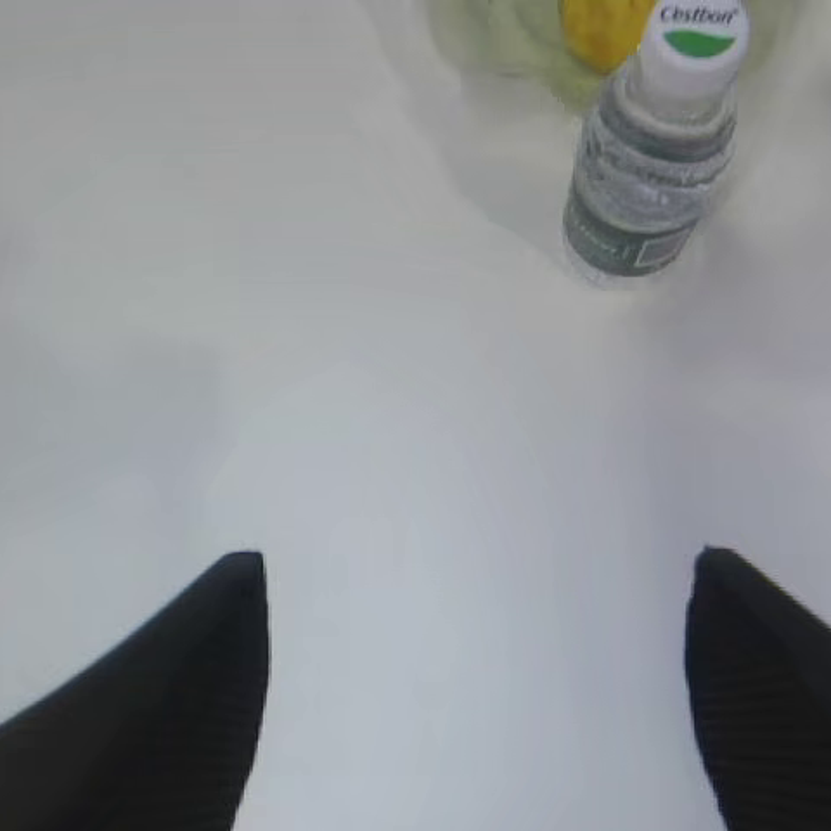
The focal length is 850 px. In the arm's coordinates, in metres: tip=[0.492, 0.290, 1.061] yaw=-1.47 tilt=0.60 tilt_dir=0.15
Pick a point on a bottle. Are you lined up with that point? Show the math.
Bottle: pixel (655, 151)
Spot straight below the gripper: (488, 595)
Offset right in the picture ≈ 0.059 m
Offset up in the picture ≈ 0.158 m
Picture right, in the arm's axes = (cos(yaw), sin(yaw)) = (cos(-1.47), sin(-1.47)) = (0.101, -0.995)
Picture up, in the arm's axes = (-sin(yaw), cos(yaw)) = (0.995, 0.101)
Move = offset right × picture right + offset up × picture up = 0.059 × (0.101, -0.995) + 0.158 × (0.995, 0.101) = (0.163, -0.043) m
New position = tip + move = (0.492, 0.290) + (0.163, -0.043) = (0.655, 0.247) m
Distance to move = √(0.163² + (-0.043)²) = 0.169 m
Lined up (within 0.02 m)? 0.169 ≥ 0.02, so no
